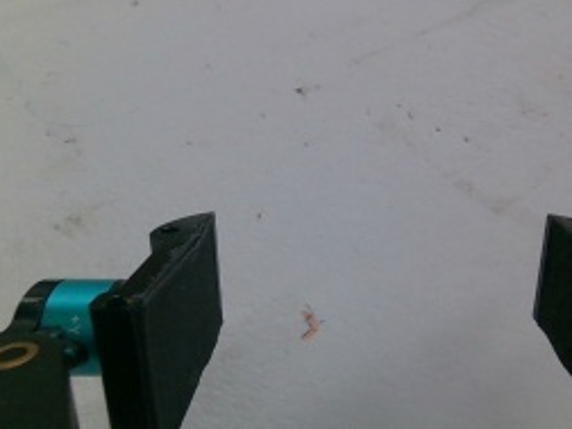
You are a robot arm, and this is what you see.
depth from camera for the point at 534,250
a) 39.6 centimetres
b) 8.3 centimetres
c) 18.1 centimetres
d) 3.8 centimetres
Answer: c
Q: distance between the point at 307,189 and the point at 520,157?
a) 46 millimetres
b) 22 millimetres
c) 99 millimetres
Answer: c
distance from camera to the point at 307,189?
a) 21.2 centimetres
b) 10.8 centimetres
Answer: a
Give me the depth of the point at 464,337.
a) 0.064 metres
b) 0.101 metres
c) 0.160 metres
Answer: c
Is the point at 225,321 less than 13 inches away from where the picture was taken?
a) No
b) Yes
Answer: b
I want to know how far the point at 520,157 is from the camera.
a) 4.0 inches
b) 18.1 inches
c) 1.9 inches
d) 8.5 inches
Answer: d
